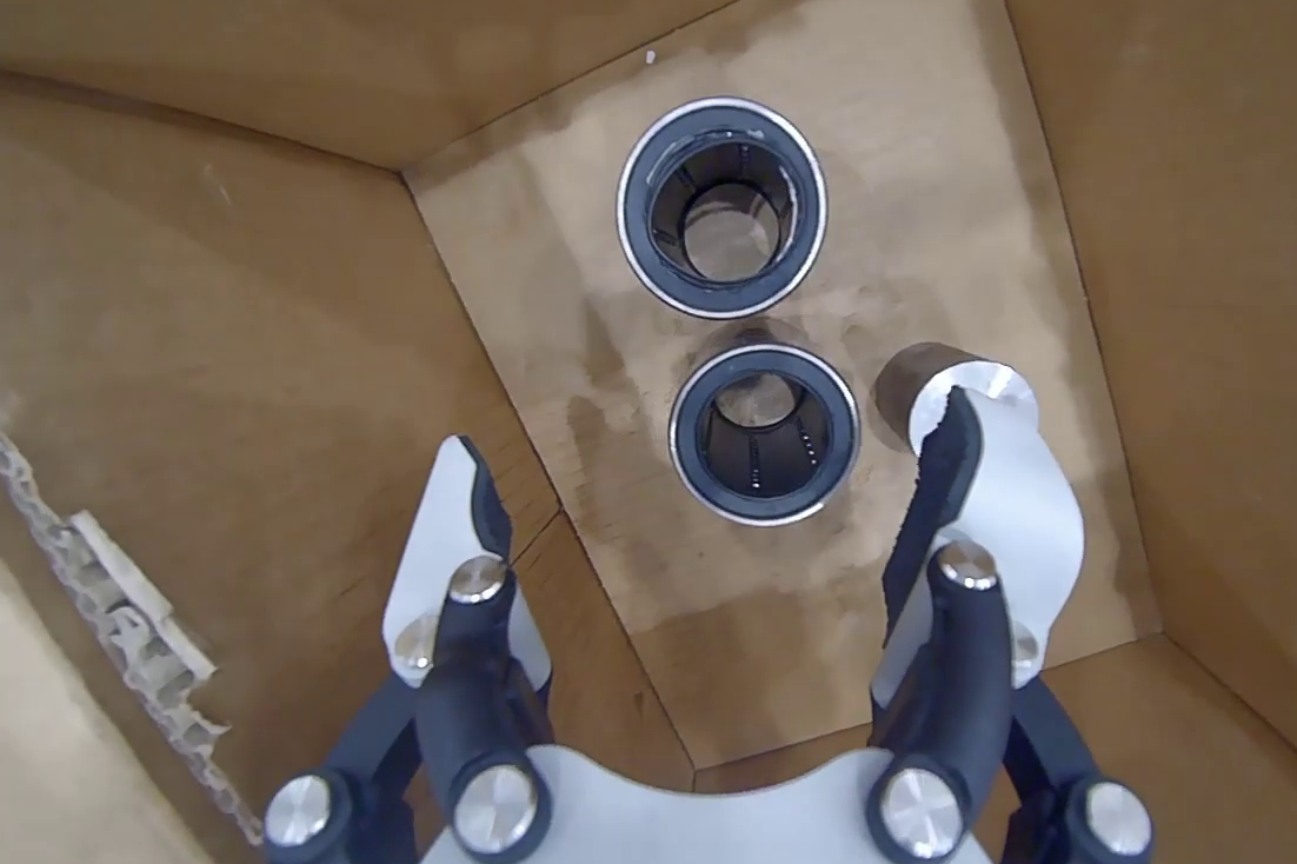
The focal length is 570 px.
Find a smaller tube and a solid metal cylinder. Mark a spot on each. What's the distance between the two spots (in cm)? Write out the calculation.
Smaller tube: at (765, 433), depth ≈ 20.5 cm
Solid metal cylinder: at (906, 391), depth ≈ 17.4 cm
Offset in the image plane ≈ 4.4 cm
Depth offset = 20.5 - 17.4 = 3.1 cm
Total distance = sqrt(offset in the image plane^2 + depth offset^2) = sqrt(4.4^2 + 3.1^2) = 5.4 cm
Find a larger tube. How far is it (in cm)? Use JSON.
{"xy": [720, 207], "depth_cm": 19.5}
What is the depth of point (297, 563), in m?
0.11
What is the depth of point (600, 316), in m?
0.21
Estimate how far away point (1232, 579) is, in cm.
17.0
